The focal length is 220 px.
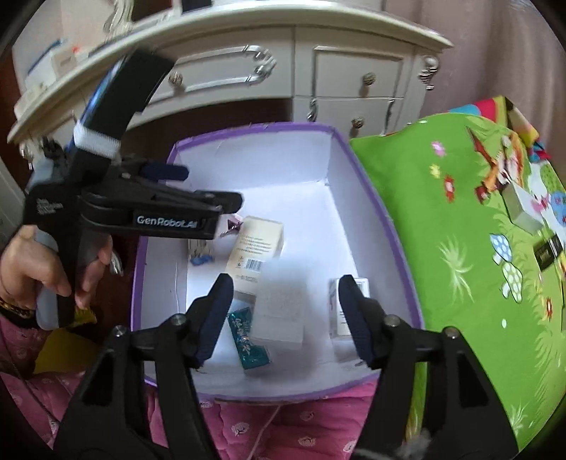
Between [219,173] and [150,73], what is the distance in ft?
0.875

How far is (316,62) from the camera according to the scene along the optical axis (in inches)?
12.51

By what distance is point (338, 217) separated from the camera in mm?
335

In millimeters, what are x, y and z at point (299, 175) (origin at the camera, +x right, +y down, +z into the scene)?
(24, -77, 366)

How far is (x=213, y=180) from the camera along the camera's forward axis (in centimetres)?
34.7

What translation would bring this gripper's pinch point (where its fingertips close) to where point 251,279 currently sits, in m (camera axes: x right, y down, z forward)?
(-0.038, 0.027, 0.098)

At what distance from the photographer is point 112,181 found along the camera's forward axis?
0.286 feet

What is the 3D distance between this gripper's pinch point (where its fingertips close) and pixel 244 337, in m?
0.136

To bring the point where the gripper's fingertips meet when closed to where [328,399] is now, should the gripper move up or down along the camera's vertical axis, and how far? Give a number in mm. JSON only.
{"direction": "down", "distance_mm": 138}

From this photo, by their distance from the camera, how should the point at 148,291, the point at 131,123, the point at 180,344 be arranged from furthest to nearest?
the point at 131,123 > the point at 148,291 > the point at 180,344

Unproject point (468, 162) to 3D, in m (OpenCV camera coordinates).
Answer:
(0.251, -0.079, 0.211)

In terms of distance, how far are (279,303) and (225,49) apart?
409 millimetres

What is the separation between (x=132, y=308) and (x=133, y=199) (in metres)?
0.122

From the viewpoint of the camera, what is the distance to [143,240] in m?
0.189

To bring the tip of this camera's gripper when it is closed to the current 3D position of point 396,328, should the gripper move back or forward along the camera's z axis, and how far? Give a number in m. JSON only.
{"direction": "back", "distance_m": 0.062}

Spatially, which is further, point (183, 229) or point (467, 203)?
point (467, 203)

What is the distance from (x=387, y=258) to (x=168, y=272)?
0.247 m

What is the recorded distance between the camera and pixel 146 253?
191mm

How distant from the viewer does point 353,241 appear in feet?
0.935

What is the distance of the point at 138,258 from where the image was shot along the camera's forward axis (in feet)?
0.570

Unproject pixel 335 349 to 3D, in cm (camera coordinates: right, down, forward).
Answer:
(5.9, 15.3, 22.1)

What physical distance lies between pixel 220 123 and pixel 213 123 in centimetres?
1.8

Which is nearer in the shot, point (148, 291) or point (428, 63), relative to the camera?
point (148, 291)

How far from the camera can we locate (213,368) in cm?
20.9

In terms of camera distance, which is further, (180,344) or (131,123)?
(131,123)

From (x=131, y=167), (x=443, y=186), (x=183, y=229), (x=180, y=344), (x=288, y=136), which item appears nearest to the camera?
(x=180, y=344)

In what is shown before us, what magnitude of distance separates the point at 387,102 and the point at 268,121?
0.286 metres
